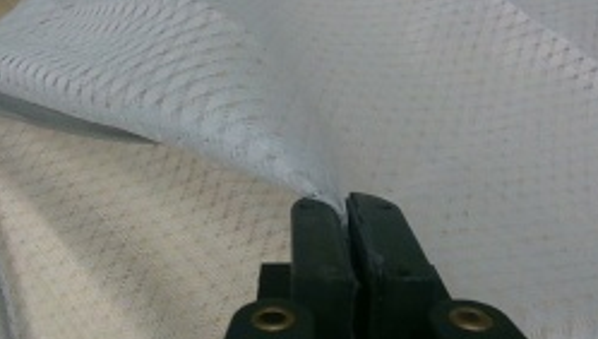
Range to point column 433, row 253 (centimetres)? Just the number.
17.4
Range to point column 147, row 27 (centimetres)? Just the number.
18.2
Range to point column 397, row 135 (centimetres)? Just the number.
19.7
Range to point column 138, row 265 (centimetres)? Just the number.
18.0
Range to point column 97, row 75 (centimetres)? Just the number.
16.7
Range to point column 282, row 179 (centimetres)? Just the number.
12.9
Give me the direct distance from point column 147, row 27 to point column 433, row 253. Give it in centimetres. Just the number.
12.4
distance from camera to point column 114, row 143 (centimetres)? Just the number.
19.7
